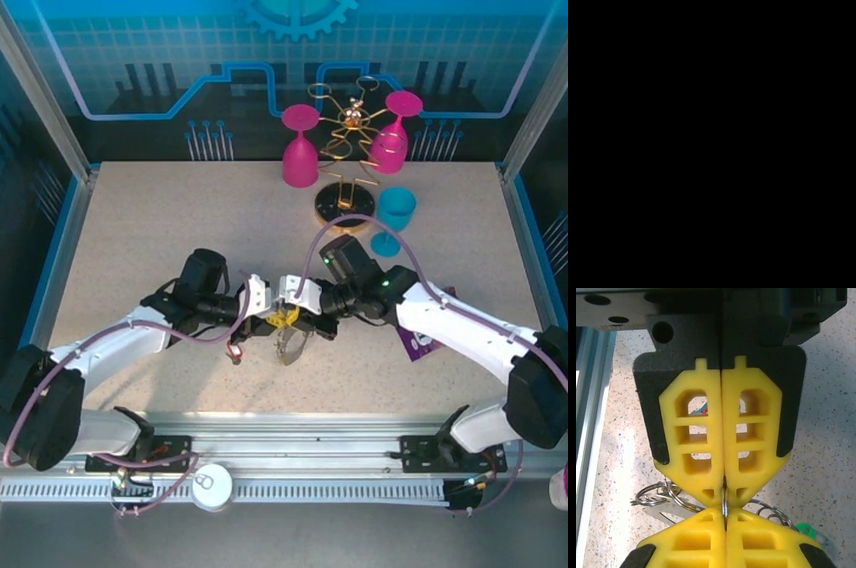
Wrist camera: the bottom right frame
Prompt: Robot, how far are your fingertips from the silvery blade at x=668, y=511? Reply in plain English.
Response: The distance from the fingertips to the silvery blade at x=668, y=511 is 6.3 inches.

